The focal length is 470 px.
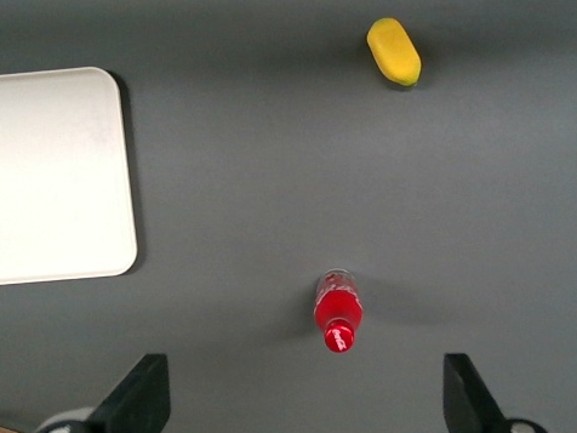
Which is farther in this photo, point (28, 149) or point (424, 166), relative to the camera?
point (28, 149)

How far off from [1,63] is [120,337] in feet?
1.264

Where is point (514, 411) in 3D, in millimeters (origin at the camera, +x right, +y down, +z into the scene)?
(305, 264, 609)

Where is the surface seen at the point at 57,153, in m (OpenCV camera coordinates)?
(-0.295, -0.082, 0.625)

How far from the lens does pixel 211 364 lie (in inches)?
25.12

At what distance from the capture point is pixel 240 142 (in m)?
0.605

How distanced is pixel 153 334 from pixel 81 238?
15.6 centimetres

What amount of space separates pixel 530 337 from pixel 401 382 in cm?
18.1

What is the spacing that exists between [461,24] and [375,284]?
351 mm

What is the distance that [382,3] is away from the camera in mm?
573

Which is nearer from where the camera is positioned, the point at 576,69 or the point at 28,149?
the point at 576,69

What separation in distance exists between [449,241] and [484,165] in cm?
10.9

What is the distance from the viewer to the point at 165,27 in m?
0.599

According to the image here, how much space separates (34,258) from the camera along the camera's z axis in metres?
0.641

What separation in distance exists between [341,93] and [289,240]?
0.657 ft

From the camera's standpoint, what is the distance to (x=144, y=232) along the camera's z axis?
0.628 meters

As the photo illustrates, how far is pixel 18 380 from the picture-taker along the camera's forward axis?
66.2 cm

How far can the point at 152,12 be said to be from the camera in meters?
0.599

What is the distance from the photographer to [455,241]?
1.947 feet

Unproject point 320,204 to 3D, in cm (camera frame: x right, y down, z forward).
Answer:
(4.3, -1.6, 60.4)

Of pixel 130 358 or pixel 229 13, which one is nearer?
pixel 229 13
